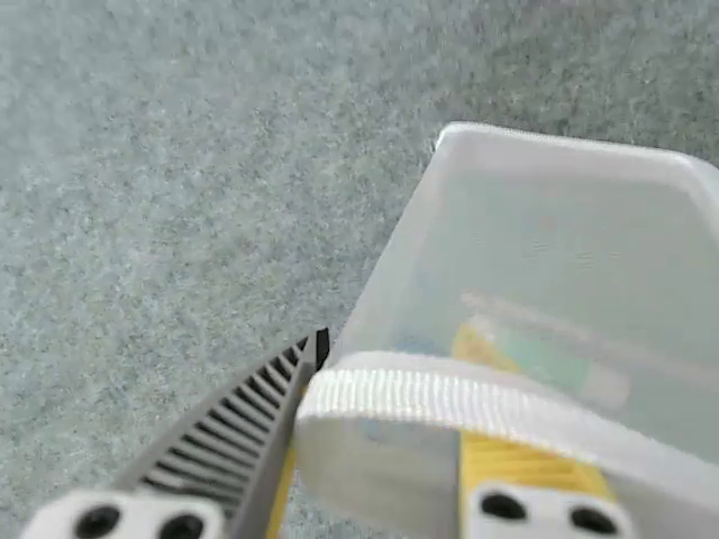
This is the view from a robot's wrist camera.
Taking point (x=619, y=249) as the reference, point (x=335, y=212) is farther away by 3 inches.
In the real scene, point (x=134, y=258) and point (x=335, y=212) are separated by 5 inches, point to point.
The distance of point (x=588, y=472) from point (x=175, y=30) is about 12 inches.
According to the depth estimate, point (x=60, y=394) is 11 inches from the camera.
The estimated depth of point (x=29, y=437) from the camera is 11 inches.
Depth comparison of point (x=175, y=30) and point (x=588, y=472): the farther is point (x=175, y=30).
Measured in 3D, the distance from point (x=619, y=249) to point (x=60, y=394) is 11 inches.
